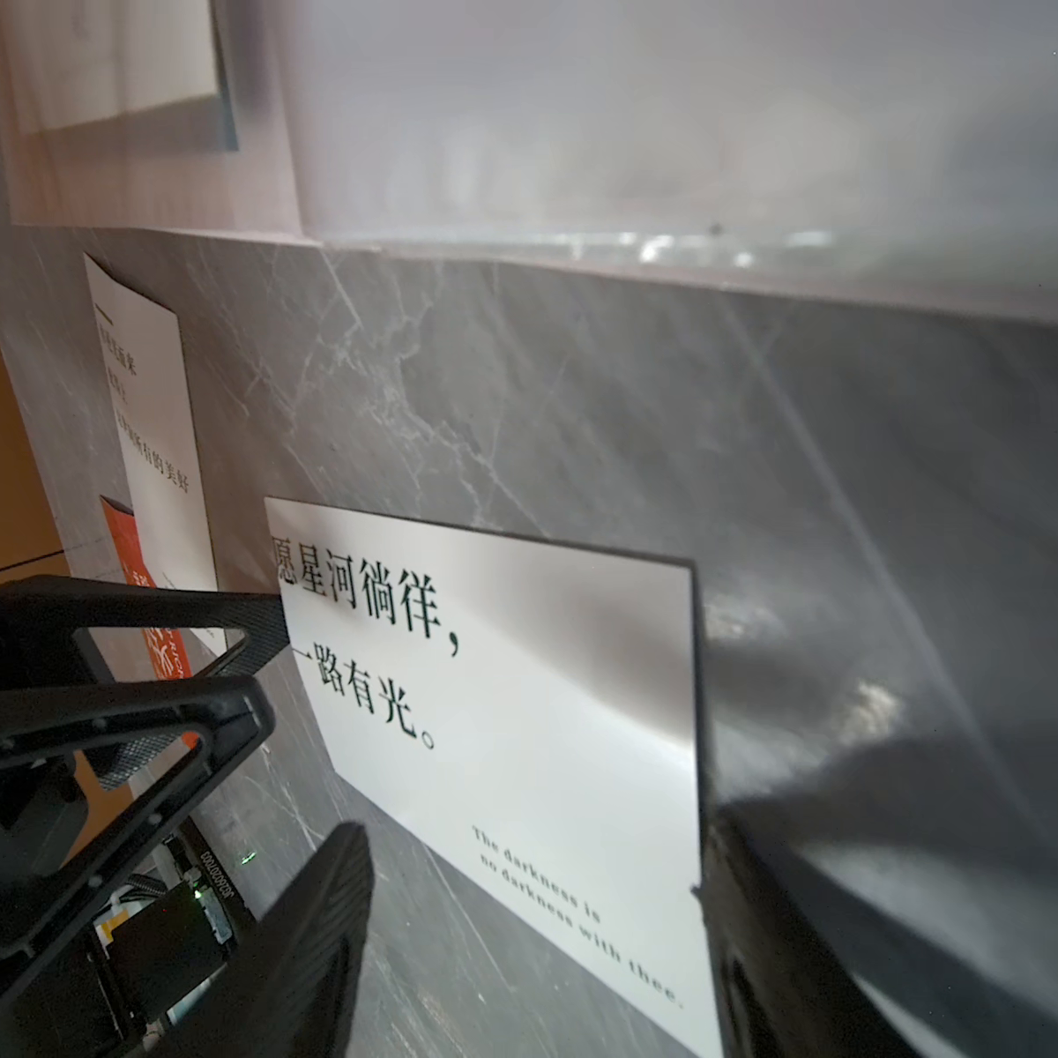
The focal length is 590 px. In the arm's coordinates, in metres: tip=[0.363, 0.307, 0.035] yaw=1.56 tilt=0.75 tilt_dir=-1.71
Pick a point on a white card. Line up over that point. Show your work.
White card: at (534, 762)
Where the gripper would land: (613, 777)
Error right in the picture ≈ -0.019 m
Error up in the picture ≈ -0.009 m (as if seen from straight overhead; perspective puts the point's pixel above the landing spot)
Picture right, in the arm's axes = (cos(yaw), sin(yaw)) = (cos(1.56), sin(1.56)) = (0.011, 1.000)
Picture up, in the arm's axes = (-sin(yaw), cos(yaw)) = (-1.000, 0.011)
Move = error right × picture right + error up × picture up = -0.019 × (0.011, 1.000) + (-0.009) × (-1.000, 0.011) = (0.009, -0.019) m
Goal = tip + move = (0.363, 0.307) + (0.009, -0.019) = (0.372, 0.288) m
Length of the move = √(0.009² + (-0.019)²) = 0.021 m
Lined up to begin with (within 0.02 m)? 0.021 ≥ 0.02, so no
